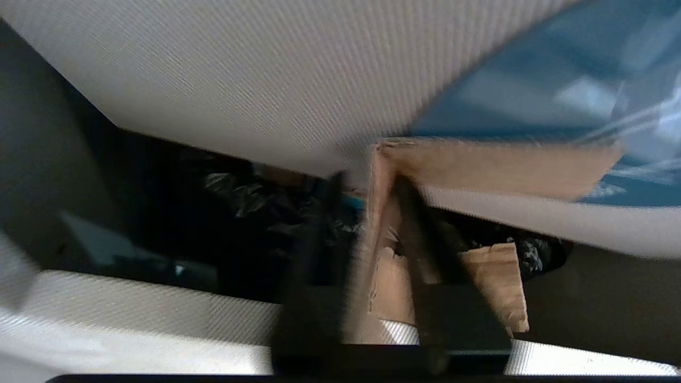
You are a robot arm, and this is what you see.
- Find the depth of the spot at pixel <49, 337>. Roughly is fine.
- Approximately 0.10 m.
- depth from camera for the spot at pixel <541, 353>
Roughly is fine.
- Approximately 0.16 m.
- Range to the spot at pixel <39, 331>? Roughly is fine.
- Approximately 0.10 m.
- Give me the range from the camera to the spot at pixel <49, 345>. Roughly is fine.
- Approximately 0.10 m.
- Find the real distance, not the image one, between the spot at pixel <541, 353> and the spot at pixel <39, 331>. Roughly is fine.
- Approximately 0.19 m.
